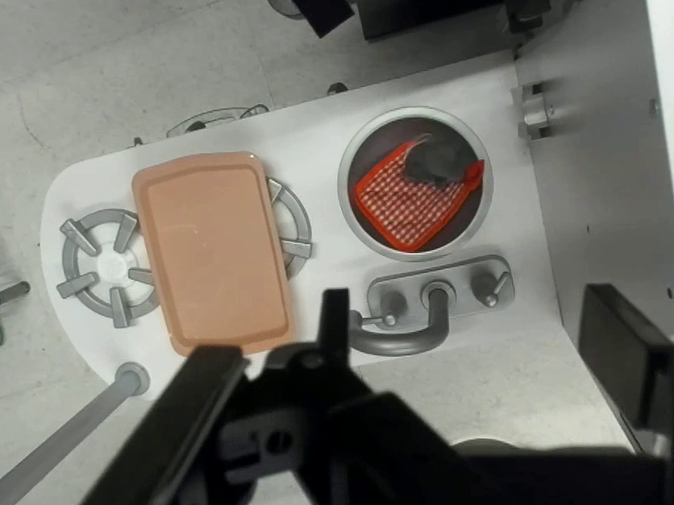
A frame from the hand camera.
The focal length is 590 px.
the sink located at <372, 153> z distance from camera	629 mm
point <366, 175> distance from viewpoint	635 mm
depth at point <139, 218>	670 mm
